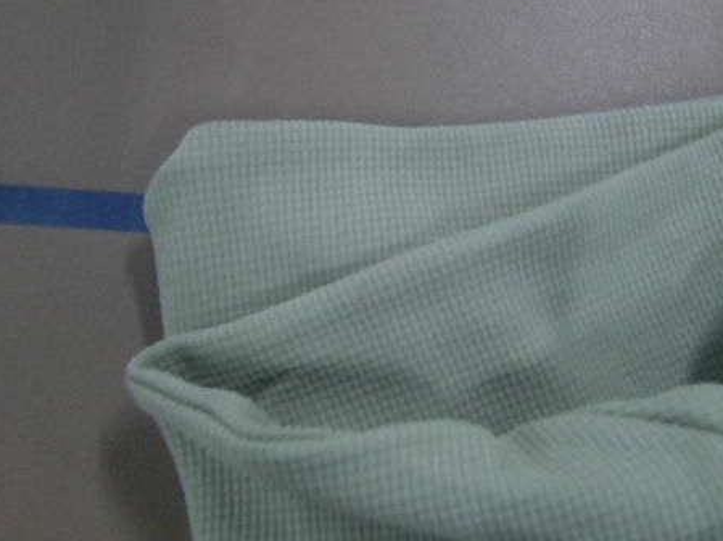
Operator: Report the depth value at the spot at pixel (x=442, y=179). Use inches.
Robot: Approximately 7.1 in.
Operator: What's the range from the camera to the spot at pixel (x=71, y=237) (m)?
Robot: Depth: 0.187 m.
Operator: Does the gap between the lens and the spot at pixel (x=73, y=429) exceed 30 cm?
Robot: no
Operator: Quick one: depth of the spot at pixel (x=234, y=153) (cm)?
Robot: Somewhere near 17.7 cm.
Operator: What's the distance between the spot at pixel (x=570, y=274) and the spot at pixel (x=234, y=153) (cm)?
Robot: approx 8.3 cm
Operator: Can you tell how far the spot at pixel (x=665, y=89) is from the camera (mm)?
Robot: About 196 mm.
